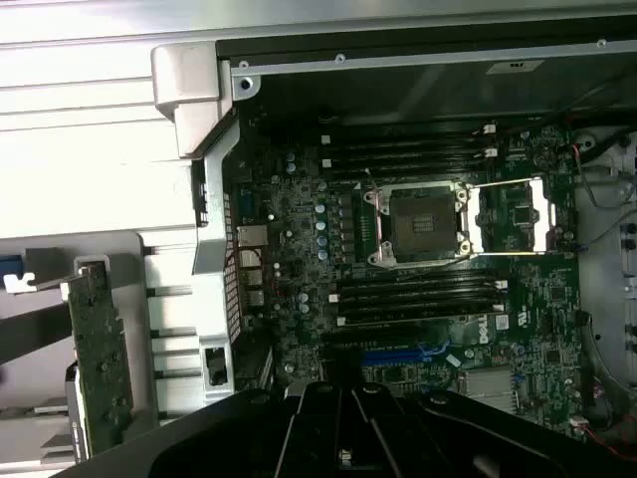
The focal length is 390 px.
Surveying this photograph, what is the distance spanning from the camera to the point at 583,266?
0.364 meters

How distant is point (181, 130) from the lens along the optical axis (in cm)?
20.4

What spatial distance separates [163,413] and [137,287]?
0.405 ft

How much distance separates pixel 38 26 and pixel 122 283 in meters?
0.252

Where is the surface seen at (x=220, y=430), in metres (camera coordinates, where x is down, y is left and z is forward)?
(0.042, 0.022, 0.087)

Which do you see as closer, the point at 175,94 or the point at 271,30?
the point at 175,94

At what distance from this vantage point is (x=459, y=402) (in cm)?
10.1

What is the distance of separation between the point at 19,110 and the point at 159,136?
134 millimetres

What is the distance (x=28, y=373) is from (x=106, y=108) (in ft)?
0.851

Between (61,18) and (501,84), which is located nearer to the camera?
(501,84)

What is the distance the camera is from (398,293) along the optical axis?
1.151ft

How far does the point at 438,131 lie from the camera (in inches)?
13.71

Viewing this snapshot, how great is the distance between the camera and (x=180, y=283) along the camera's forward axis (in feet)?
1.204

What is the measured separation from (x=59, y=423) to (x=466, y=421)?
40.6 cm

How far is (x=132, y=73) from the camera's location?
14.16 inches

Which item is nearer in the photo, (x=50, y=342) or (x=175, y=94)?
(x=175, y=94)

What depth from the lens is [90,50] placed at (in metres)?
0.359

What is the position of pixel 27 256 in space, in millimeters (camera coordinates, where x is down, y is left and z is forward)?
(10, 242, 324)

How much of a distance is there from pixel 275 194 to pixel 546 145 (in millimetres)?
249

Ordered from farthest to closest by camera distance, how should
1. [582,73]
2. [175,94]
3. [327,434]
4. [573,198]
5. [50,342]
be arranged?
[573,198] > [50,342] > [582,73] > [175,94] > [327,434]

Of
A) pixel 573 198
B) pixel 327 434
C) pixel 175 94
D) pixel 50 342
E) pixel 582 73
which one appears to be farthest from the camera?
pixel 573 198

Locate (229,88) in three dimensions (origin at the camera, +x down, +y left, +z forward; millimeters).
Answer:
(-80, 45, 201)

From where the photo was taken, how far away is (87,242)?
36.3cm
